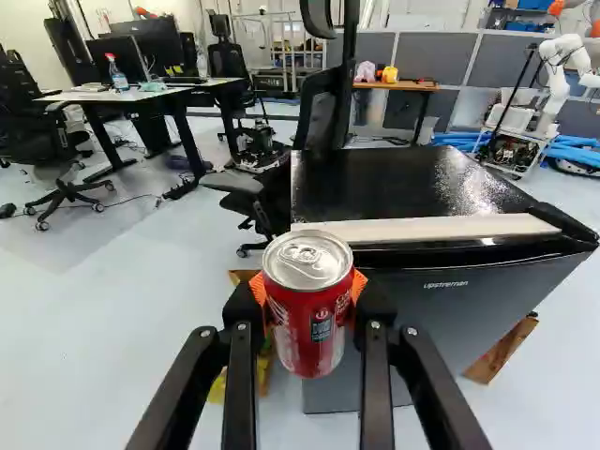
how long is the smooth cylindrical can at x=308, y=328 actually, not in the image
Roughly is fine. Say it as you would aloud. Eleven centimetres
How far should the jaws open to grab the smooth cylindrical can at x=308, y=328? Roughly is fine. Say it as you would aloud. Five centimetres
